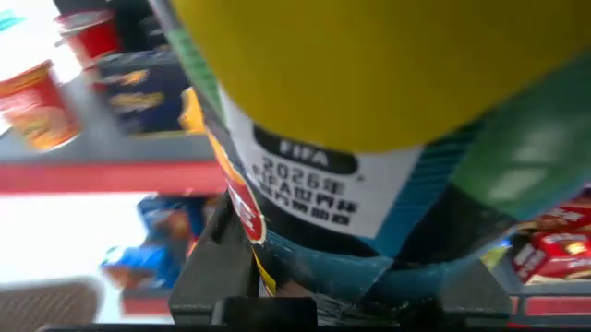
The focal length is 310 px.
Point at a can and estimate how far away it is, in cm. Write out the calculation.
Position in the image: (33, 110)
Edge pixels: (20, 74), (52, 148)
Size in the image = sqrt((52 - 20)^2 + (148 - 74)^2) = 81 px
Real size: about 9.4 cm
Depth = focal length * real size / size in the image = 310 * 9.4 / 81 = 36.0 cm
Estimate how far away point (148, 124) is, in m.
0.393
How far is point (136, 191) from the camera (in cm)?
38.5
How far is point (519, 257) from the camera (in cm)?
65.4
